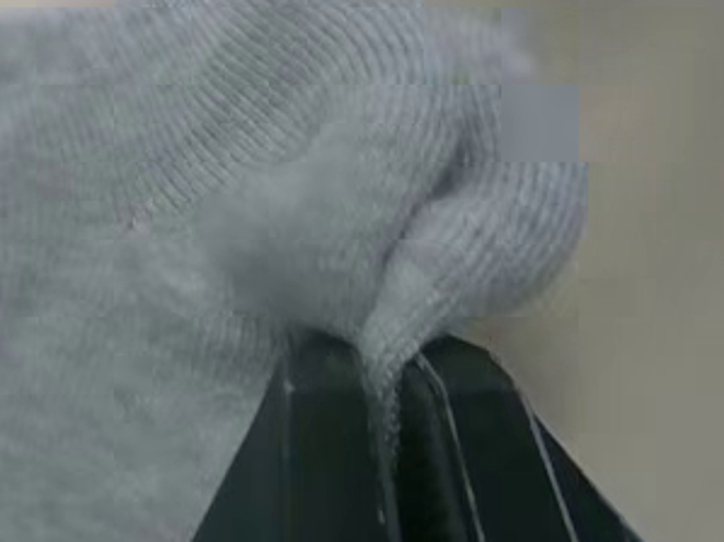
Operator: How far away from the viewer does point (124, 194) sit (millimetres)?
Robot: 106 millimetres
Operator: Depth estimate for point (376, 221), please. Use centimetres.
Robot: 9.1 centimetres
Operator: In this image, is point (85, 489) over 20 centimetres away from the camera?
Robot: nope
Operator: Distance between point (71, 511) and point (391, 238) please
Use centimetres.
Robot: 4.2 centimetres
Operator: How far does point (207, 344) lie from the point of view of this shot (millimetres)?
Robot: 99 millimetres
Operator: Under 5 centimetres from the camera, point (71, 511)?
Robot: nope
